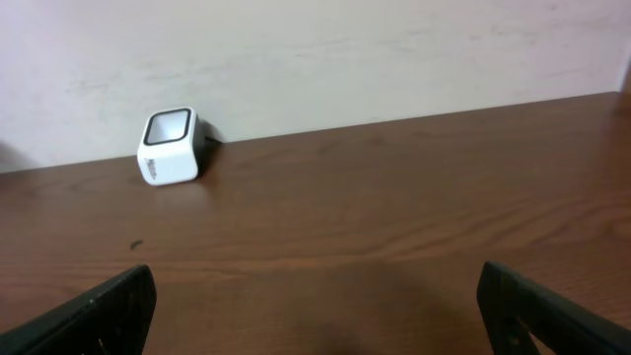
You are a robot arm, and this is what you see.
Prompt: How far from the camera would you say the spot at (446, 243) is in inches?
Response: 12.5

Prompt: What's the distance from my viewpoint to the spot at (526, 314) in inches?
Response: 3.0

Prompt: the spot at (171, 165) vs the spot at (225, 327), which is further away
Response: spot at (171, 165)

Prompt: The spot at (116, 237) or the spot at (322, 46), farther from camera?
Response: spot at (322, 46)

